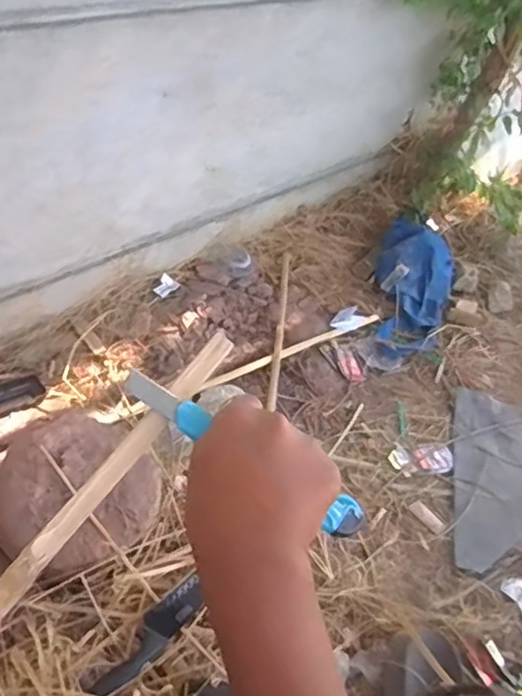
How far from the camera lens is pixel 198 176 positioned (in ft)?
3.902

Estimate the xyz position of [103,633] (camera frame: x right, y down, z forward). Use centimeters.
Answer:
(-19.2, 34.9, 76.6)

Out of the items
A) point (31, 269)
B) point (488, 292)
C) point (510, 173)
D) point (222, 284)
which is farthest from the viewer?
point (510, 173)

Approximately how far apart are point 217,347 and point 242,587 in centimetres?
15.3

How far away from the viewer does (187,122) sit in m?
1.080

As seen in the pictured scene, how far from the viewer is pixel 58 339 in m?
1.115

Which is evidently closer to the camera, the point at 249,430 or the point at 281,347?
the point at 249,430

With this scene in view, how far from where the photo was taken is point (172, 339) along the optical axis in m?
1.184

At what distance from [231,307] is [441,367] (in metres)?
0.433

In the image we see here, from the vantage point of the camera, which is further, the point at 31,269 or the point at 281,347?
the point at 281,347

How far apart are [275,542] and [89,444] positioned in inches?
21.95

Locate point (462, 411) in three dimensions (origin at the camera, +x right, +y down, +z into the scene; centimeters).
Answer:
(37.5, 11.9, 118.1)

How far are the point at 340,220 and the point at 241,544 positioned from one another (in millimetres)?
1269

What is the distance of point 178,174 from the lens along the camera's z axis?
1.143m

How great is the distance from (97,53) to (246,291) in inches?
21.96

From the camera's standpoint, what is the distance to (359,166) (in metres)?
1.598

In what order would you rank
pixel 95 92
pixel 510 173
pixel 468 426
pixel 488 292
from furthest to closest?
pixel 510 173, pixel 488 292, pixel 468 426, pixel 95 92

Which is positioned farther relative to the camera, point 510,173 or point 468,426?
point 510,173

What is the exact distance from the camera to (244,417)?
1.234 ft

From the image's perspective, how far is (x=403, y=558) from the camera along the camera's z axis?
936 mm

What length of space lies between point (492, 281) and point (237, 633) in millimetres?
1305

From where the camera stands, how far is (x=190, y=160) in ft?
3.746

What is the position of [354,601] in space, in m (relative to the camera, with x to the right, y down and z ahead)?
(0.128, 0.348, 0.866)
